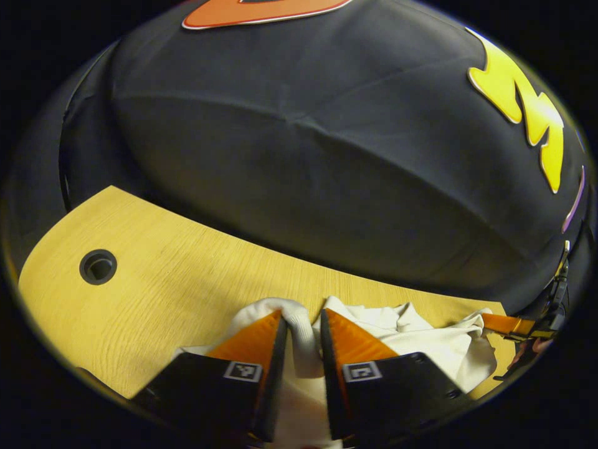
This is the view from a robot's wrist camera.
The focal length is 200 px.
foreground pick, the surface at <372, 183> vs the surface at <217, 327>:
The surface at <217, 327>.
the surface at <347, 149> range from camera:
20.3cm.
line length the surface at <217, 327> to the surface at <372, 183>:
23.9cm.
